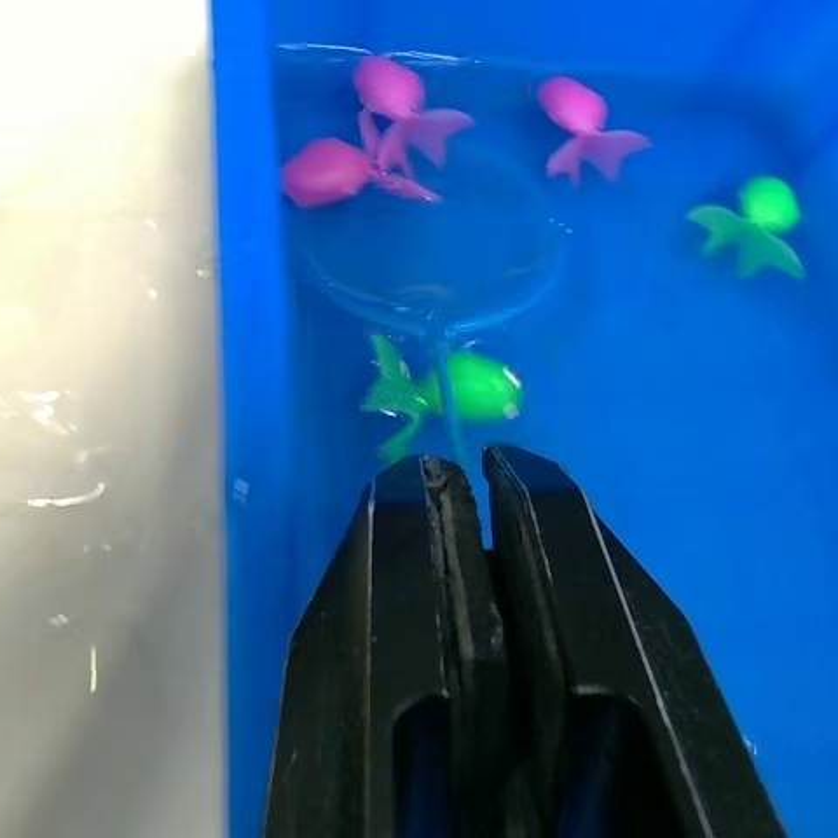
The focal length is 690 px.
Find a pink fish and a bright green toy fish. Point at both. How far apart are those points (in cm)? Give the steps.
Pink fish: pixel (576, 109), depth ~ 20.4 cm
Bright green toy fish: pixel (770, 208), depth ~ 21.2 cm
Gap in the image plane ~ 6.8 cm
Depth gap = 21.2 - 20.4 = 0.8 cm
Distance = sqrt(gap in the image plane**2 + depth gap**2) = sqrt(6.8**2 + 0.8**2) = 6.8 cm
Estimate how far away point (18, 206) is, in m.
0.203
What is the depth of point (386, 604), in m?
0.062
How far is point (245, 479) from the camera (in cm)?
9.3
